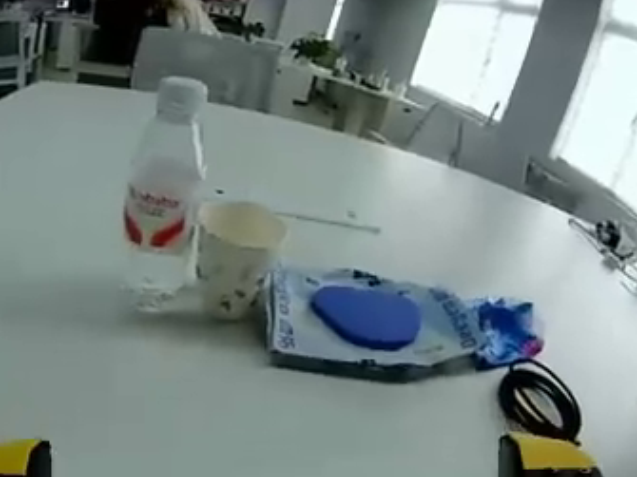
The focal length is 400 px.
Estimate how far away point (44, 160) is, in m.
0.488
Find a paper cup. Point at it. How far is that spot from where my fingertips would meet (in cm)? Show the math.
Where the fingertips would meet: at (267, 421), depth ≈ 12.4 cm
Paper cup: at (238, 232), depth ≈ 29.1 cm
Forward = object depth - fingertip depth = 29.1 - 12.4 = 16.7 cm
Right of the fingertips ≈ -2.4 cm
Down from the fingertips ≈ -7.6 cm
Distance = sqrt(forward^2 + right^2 + down^2) = sqrt(16.7^2 + (-2.4)^2 + (-7.6)^2) = 18.5 cm
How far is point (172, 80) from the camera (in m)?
0.227
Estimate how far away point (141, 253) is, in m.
0.275
